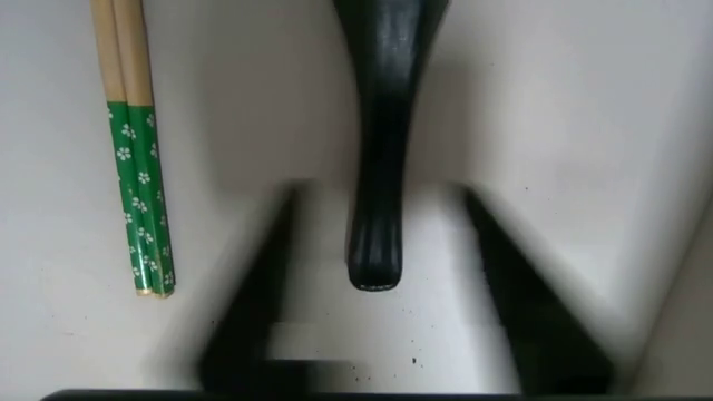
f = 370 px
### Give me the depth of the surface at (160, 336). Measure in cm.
16.4 cm

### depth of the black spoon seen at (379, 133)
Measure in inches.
4.9 in

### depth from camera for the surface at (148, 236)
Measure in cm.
13.7 cm

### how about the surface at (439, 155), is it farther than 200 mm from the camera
no

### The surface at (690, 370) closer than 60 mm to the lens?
no

